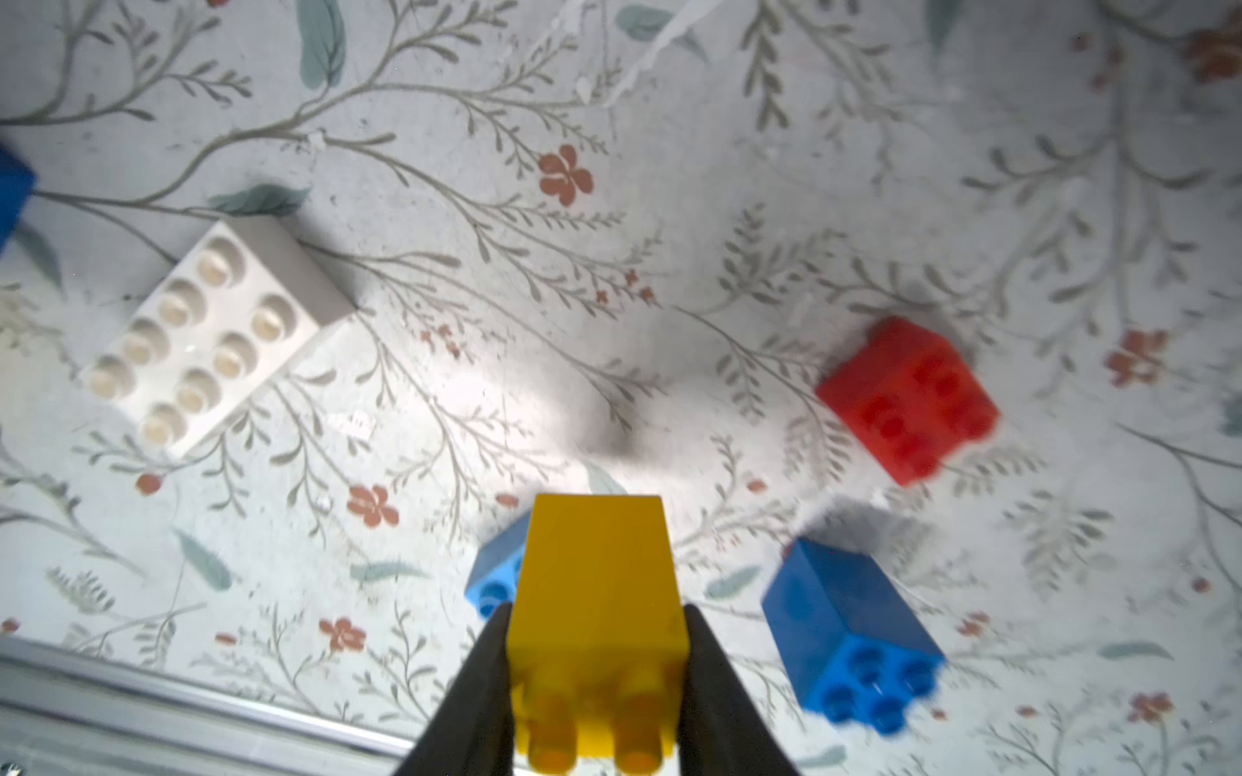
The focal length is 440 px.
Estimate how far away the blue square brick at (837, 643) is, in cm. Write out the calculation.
True size ≈ 4.4 cm
Edge pixels: (789, 679), (901, 596)
Apparent size = √((901 − 789)² + (679 − 596)²) = 139 px
Distance from the camera = focal length × true size ÷ apparent size = 440 × 4.4 ÷ 139 = 13.9 cm
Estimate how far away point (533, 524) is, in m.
0.097
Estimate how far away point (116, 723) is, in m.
0.199
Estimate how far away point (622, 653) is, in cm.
7.4
